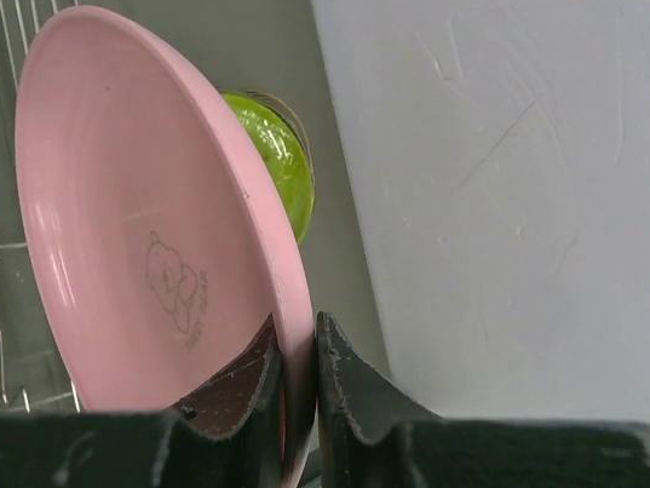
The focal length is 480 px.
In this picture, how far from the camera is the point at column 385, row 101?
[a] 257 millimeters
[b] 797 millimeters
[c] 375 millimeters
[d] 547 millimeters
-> [d]
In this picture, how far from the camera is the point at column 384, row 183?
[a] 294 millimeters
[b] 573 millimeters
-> [b]
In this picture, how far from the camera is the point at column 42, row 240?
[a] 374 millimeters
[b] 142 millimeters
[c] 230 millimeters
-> [c]
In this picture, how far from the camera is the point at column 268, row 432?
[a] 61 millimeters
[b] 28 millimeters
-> [a]
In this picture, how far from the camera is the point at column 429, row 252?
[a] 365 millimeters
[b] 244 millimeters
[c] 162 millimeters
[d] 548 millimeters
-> [d]
